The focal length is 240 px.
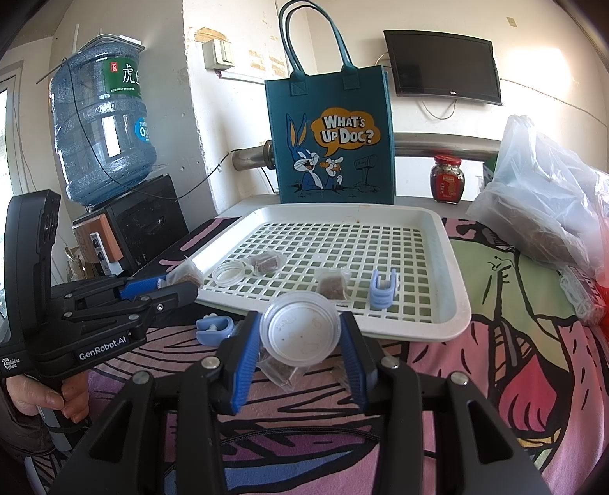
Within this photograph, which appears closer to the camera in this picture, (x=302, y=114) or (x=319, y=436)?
(x=319, y=436)

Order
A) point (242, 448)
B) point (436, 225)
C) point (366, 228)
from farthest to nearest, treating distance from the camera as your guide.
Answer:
point (366, 228)
point (436, 225)
point (242, 448)

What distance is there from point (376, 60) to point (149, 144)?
1.405 meters

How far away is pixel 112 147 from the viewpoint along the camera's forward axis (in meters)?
0.358

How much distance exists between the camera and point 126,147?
38.6 centimetres

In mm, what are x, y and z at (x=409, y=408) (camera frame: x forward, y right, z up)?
(52, 30, -45)

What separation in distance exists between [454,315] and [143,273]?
17.11 inches

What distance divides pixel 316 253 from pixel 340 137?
0.278 metres

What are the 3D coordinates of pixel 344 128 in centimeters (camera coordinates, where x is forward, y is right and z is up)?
(43.7, 8.1, 24.2)

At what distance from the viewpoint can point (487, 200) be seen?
0.989 feet

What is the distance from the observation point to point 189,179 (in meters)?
0.562

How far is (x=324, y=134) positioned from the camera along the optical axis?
0.457 meters

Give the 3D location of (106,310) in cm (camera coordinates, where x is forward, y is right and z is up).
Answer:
(10.9, -12.6, -3.9)

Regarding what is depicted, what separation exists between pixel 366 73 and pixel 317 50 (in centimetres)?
131.6

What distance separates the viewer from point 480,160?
0.430m

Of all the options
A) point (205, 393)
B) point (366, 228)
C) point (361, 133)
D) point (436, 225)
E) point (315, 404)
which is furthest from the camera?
point (361, 133)

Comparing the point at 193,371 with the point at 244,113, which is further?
the point at 244,113

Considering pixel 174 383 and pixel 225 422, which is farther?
pixel 225 422

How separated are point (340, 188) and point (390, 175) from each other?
11.1cm

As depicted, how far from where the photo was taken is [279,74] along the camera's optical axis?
82.9 cm

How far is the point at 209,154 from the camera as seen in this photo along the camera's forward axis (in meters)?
0.535

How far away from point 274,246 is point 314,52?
62.88 inches

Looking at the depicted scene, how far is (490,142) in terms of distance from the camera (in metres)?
0.397
